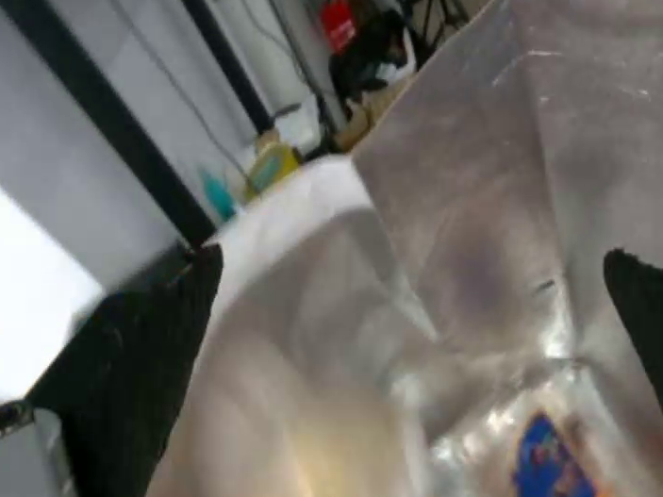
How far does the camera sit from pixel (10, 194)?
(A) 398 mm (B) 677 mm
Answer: B
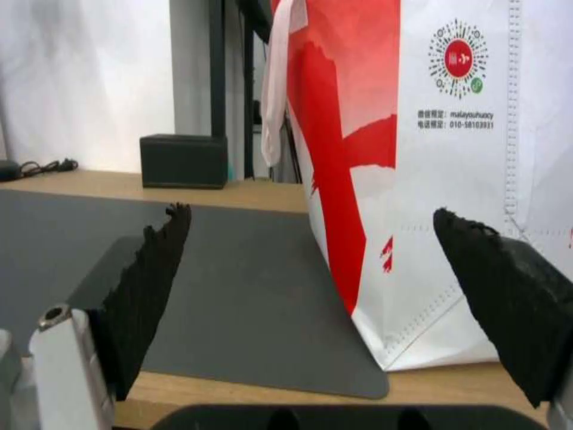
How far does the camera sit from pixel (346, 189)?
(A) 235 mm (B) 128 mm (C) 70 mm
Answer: A
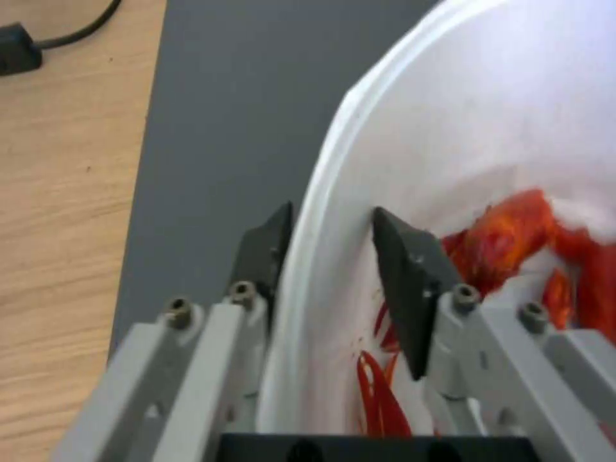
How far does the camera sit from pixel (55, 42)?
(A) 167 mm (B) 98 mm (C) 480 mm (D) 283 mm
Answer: D
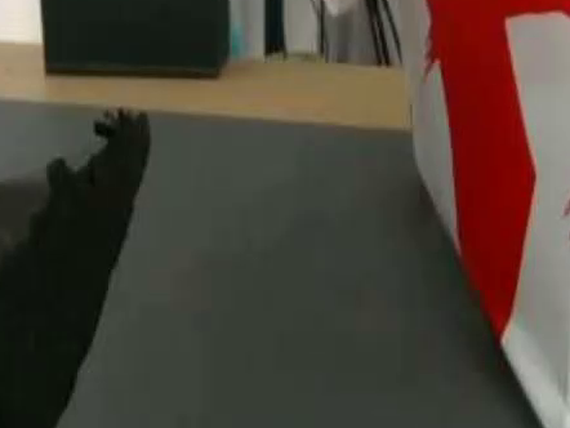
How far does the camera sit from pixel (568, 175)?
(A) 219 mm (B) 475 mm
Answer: A
